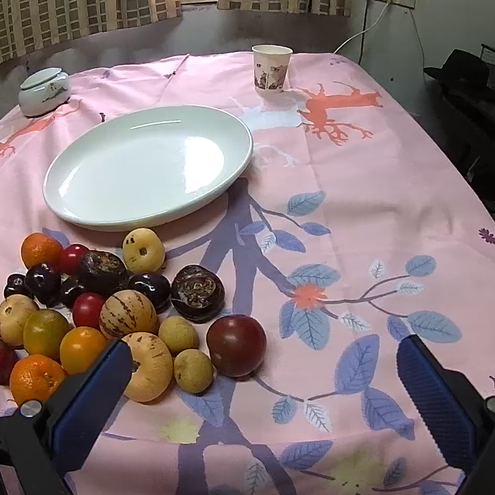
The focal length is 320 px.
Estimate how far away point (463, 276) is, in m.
0.251
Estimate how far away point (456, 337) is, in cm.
21.2
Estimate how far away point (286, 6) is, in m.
0.834
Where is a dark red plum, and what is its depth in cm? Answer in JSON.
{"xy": [236, 345], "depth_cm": 18.8}
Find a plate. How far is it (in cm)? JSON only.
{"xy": [75, 195], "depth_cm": 32.1}
